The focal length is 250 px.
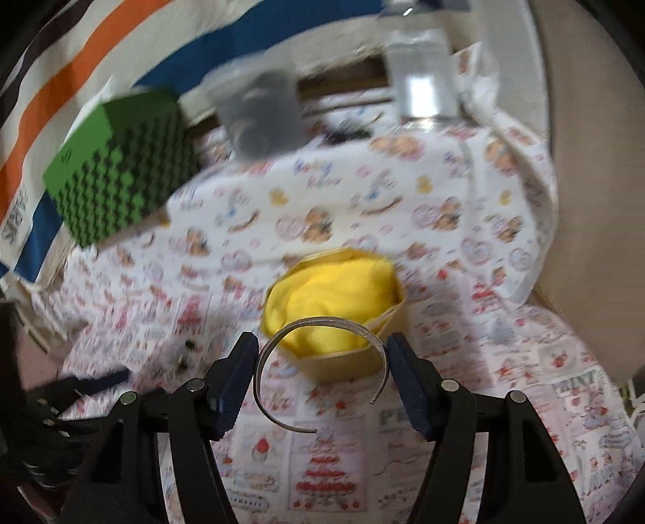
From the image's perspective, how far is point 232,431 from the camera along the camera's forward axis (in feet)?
0.525

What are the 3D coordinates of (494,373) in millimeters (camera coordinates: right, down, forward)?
(144, 85, 158)

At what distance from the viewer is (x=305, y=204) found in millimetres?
217

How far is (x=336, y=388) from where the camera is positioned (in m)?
0.178

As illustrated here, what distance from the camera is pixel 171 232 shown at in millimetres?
233

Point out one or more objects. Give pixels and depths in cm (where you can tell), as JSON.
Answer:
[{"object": "silver open cuff bangle", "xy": [323, 323]}, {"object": "beige wall", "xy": [592, 202]}, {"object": "clear plastic container", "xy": [262, 117]}, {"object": "gold octagonal box", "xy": [347, 365], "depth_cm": 16.5}, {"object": "clear bottle", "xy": [423, 77]}]

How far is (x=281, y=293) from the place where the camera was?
0.227 m

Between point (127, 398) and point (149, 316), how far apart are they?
0.979 feet

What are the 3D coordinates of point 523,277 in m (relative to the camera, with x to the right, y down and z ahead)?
(0.256, 0.008, 0.239)

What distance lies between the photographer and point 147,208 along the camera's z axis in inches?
7.48

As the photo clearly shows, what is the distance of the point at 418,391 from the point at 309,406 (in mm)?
127

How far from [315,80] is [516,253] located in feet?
1.209

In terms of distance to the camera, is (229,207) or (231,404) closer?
(231,404)

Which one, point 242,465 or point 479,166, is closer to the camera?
point 242,465

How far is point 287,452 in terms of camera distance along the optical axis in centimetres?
14.3

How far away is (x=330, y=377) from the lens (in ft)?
0.578

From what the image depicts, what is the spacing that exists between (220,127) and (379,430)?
0.364 metres

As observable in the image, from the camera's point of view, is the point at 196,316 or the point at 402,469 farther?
the point at 196,316
